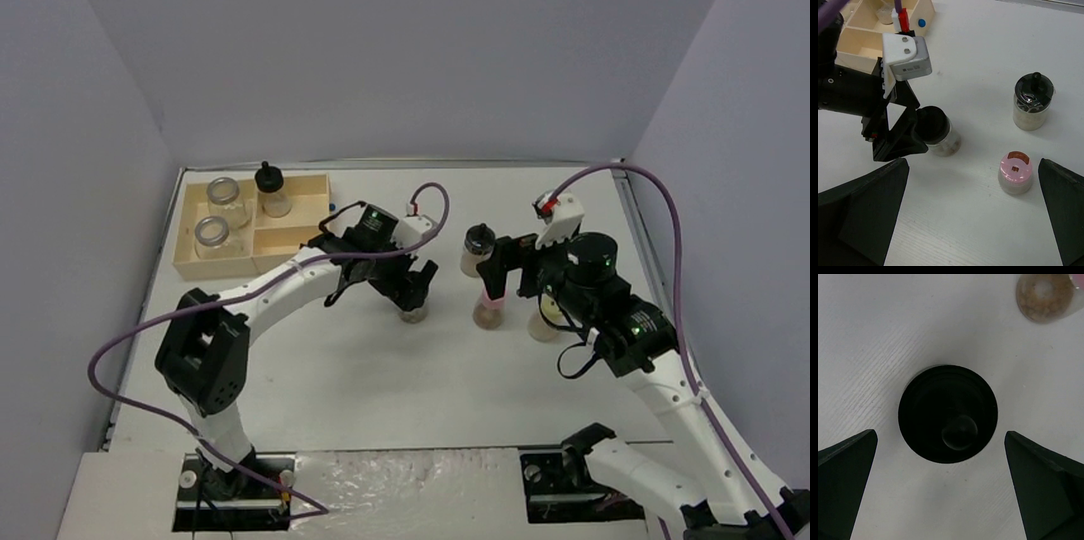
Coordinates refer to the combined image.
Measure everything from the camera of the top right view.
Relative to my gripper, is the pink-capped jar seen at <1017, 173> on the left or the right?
My answer: right.
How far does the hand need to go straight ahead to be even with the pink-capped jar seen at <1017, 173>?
That'd be 7.8 cm.
